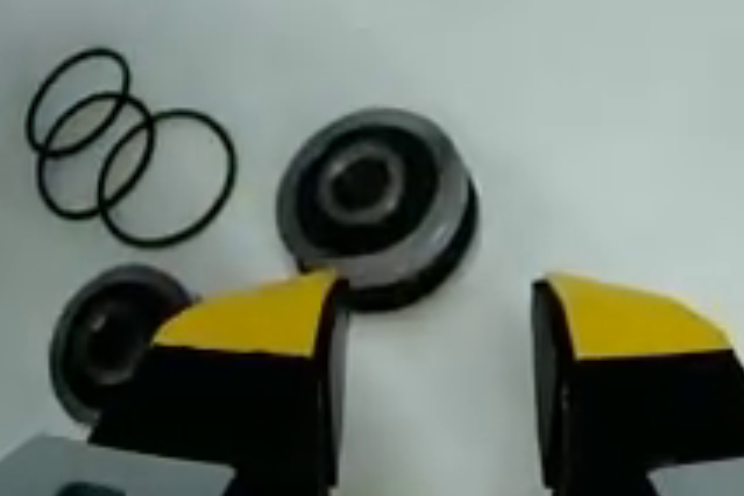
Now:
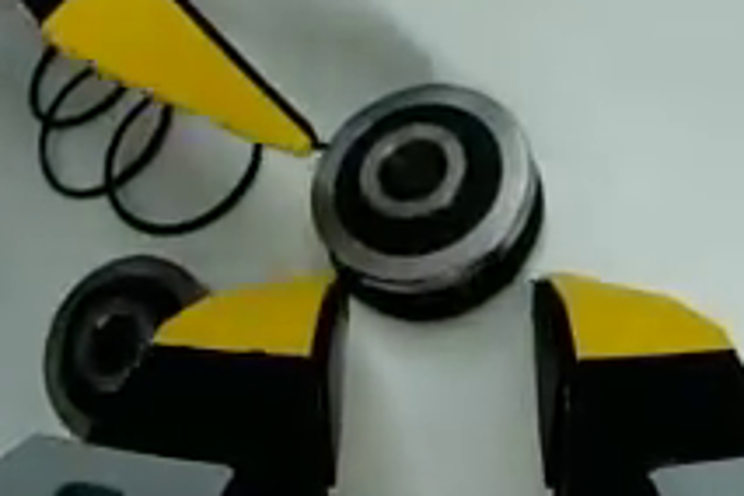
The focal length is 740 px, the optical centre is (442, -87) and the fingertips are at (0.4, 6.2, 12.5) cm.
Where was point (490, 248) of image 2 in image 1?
[430, 247]
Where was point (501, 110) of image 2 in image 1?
[440, 132]
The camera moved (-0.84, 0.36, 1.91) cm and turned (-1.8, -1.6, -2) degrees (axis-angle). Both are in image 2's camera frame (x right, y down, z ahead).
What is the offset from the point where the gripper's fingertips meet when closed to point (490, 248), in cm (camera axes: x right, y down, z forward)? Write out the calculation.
Same point in image 1: (430, 247)
Lens distortion: too large to triangulate
Depth by eye ≈ 11.5 cm
Right of the camera ≈ 0.8 cm
Down from the camera ≈ 5.6 cm
From the fingertips = (right, down, depth) − fingertips = (0.8, 5.6, 11.5) − (0.4, 6.2, 12.5) = (0.4, -0.6, -1.0) cm
Between the fingers? yes
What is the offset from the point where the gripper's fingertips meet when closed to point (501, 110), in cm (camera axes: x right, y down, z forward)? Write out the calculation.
Same point in image 1: (440, 132)
Lens distortion: small
Without the rotation = (440, 132) rotated by (1.8, 1.6, 2) degrees = (453, 107)
Parallax in x = 453 − 501 = -48 px
Pixels from centre = 453 − 442 = 11 px
Depth = (focal length × move right − pixels from centre × move ahead) / parallax = (740 × (-0.84) − 11 × 1.91) / (-48) = (-621.6 − 21.01) / (-48) = -642.61 / (-48) = 13.4 cm
Right of the camera = (x − centre x) × depth / focal length = (501 − 442) × 13.4 / 740 = 1.1 cm
Down from the camera = (y − centre y) × depth / focal length = (110 − (-87)) × 13.4 / 740 = 3.6 cm
From the fingertips = (right, down, depth) − fingertips = (1.1, 3.6, 13.4) − (0.4, 6.2, 12.5) = (0.7, -2.6, 0.9) cm
Between the fingers? no
